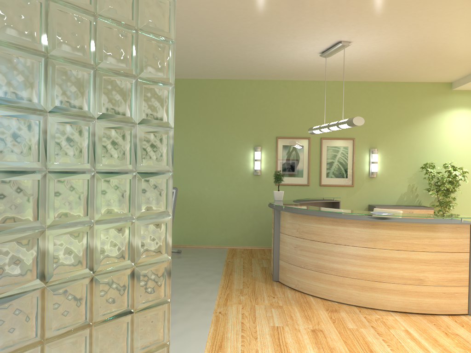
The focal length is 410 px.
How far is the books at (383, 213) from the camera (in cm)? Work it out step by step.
Endpoints: (372, 212), (392, 213)
Physical size ~ 24.2 cm
Apparent size = sqrt((392 - 372)**2 + (213 - 212)**2) = 20 px
Distance from the camera = focal length * physical size / apparent size = 410 * 24.2 / 20 = 496.1 cm
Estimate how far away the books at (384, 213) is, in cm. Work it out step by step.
Endpoints: (375, 211), (393, 214)
Physical size ~ 22.1 cm
Apparent size = sqrt((393 - 375)**2 + (214 - 211)**2) = 18 px
Distance from the camera = focal length * physical size / apparent size = 410 * 22.1 / 18 = 503.4 cm
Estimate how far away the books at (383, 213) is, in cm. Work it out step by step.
Endpoints: (376, 212), (392, 213)
Physical size ~ 19.6 cm
Apparent size = sqrt((392 - 376)**2 + (213 - 212)**2) = 16 px
Distance from the camera = focal length * physical size / apparent size = 410 * 19.6 / 16 = 502.3 cm
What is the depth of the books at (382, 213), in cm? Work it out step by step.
Endpoints: (372, 213), (393, 214)
Physical size ~ 25.3 cm
Apparent size = sqrt((393 - 372)**2 + (214 - 213)**2) = 21 px
Distance from the camera = focal length * physical size / apparent size = 410 * 25.3 / 21 = 494.0 cm
